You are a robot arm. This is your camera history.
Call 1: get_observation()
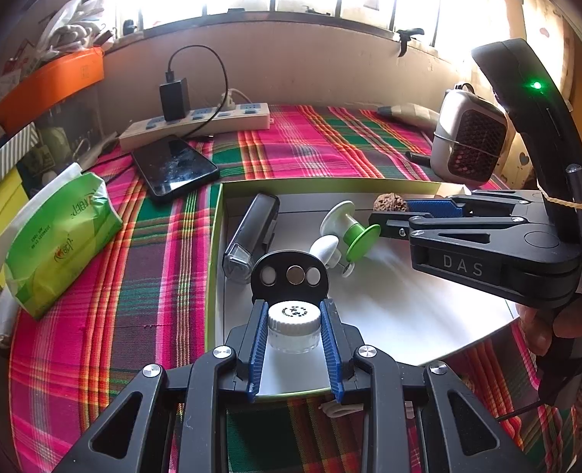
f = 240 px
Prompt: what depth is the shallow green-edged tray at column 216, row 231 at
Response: Depth: 14.6 cm.

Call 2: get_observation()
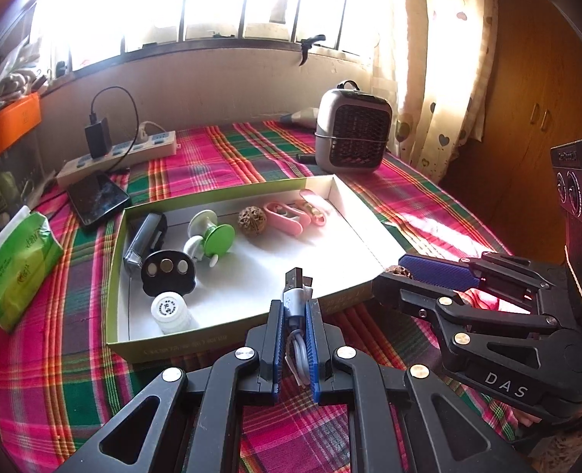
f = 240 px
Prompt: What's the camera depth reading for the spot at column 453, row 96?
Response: It's about 60.6 cm away.

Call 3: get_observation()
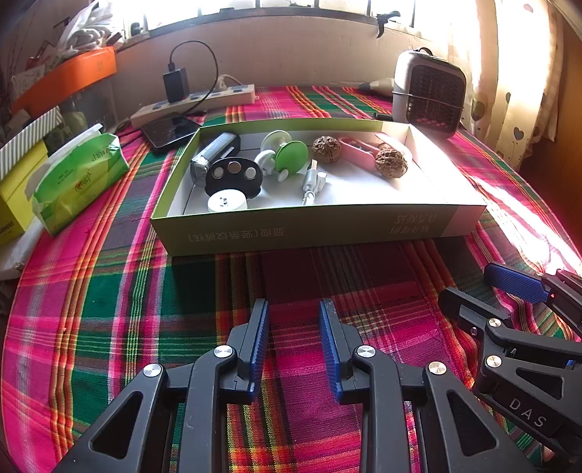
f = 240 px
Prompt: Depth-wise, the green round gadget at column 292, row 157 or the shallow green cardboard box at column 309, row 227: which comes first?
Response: Looks like the shallow green cardboard box.

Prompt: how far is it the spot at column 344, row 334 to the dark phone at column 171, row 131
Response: I get 34.3 cm.

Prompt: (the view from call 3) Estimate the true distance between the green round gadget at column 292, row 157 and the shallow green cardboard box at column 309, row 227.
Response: About 8.6 cm, straight-line.

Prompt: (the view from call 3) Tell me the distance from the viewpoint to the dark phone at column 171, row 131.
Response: It's about 29.2 cm away.

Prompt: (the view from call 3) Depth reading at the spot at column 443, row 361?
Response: Depth: 10.1 cm.

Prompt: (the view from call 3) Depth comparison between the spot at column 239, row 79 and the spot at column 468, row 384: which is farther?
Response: The more distant is the spot at column 239, row 79.

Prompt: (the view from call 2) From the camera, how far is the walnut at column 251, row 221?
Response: The depth is 22.2 cm.

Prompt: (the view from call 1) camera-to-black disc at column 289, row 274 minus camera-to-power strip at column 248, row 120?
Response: Depth difference is -19.3 cm.

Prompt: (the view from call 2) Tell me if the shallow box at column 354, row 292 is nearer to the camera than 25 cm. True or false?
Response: true

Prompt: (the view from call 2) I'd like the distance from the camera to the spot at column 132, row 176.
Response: Close to 30.8 cm.

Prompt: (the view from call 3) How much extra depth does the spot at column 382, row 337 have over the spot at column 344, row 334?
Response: My estimate is 2.6 cm.

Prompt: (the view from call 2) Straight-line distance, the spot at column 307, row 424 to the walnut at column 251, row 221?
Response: approx 17.7 cm

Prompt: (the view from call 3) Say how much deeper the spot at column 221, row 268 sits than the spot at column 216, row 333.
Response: Estimated 2.8 cm.

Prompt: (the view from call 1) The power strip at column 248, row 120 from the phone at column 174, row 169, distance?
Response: Roughly 14.9 cm.

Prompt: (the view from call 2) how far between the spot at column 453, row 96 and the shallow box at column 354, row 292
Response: My estimate is 90.1 cm.

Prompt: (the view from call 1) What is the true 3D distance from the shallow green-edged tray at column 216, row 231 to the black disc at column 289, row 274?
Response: approx 5.5 cm

